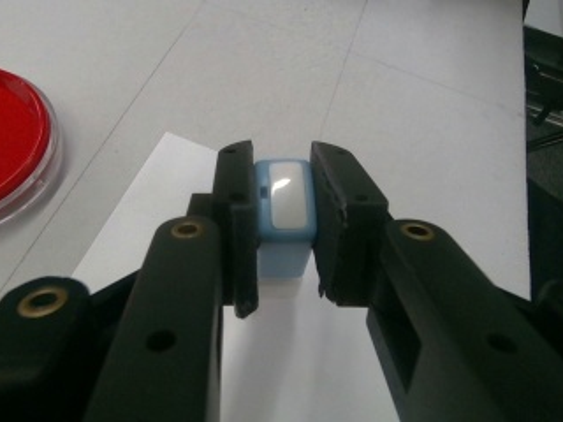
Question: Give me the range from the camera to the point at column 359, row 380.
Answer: 0.142 m

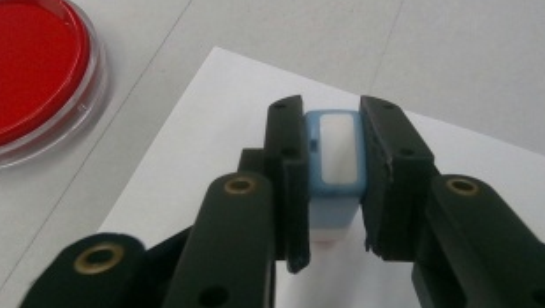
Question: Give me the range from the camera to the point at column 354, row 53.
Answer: 0.162 m

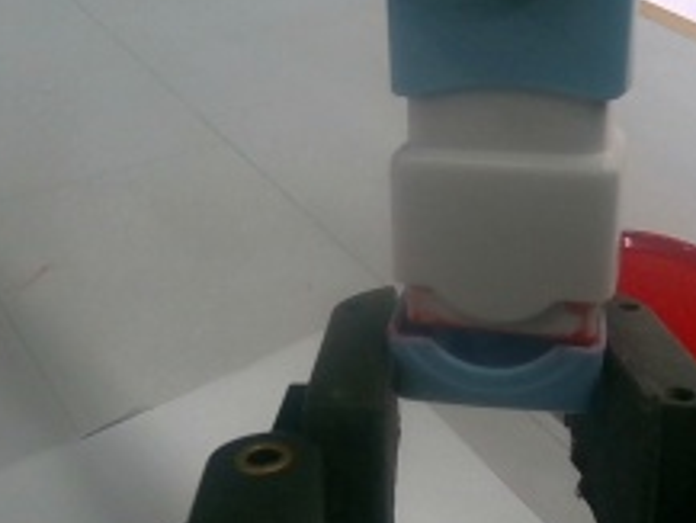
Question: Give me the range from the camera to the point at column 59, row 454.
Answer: 0.156 m

